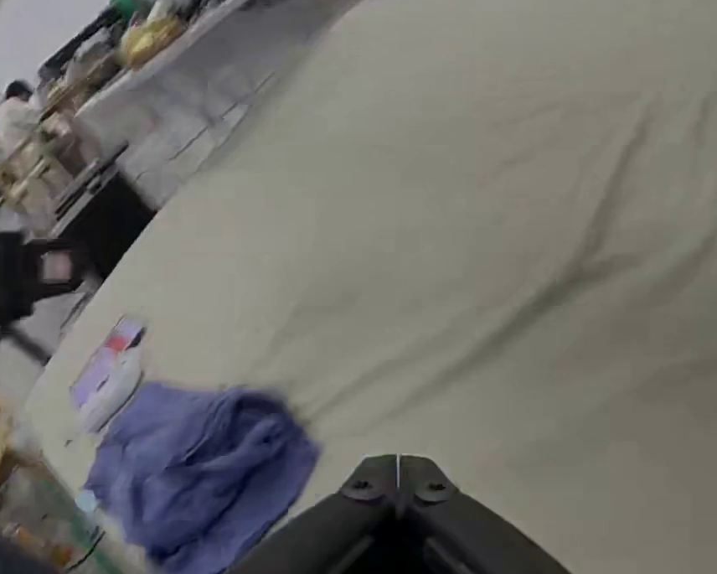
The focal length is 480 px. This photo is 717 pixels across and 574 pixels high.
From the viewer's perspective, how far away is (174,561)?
0.404 m

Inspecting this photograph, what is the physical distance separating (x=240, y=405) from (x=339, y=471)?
12.5 cm

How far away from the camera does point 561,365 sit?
36.5 cm

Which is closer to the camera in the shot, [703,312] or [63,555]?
[703,312]

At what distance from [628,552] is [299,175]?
2.251 ft

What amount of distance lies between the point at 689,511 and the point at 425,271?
340 millimetres

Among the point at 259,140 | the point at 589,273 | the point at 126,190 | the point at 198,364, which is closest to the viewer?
the point at 589,273

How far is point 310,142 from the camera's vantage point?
0.829 meters

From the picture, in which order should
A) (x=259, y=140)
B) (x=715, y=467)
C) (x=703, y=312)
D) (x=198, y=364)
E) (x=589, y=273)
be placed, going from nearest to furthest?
(x=715, y=467) → (x=703, y=312) → (x=589, y=273) → (x=198, y=364) → (x=259, y=140)

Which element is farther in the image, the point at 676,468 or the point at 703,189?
the point at 703,189

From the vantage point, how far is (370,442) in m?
0.405

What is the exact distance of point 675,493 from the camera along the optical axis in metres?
0.260

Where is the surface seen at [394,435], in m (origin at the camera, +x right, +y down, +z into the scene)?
(0.030, 0.129, 0.400)

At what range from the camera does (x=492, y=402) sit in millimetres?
376

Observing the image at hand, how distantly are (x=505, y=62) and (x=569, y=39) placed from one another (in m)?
0.118

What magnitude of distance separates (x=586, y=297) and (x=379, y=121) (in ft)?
1.643

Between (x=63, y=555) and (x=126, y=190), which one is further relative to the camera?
(x=126, y=190)

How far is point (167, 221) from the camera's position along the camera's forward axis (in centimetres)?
92.0

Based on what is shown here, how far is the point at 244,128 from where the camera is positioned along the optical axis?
105.0 cm

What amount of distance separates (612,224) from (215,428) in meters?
0.436

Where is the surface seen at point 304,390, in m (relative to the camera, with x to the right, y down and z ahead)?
(-0.055, 0.106, 0.477)

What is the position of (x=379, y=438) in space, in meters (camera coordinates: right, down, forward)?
(0.017, 0.133, 0.405)

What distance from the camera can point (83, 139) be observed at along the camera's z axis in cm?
333.3
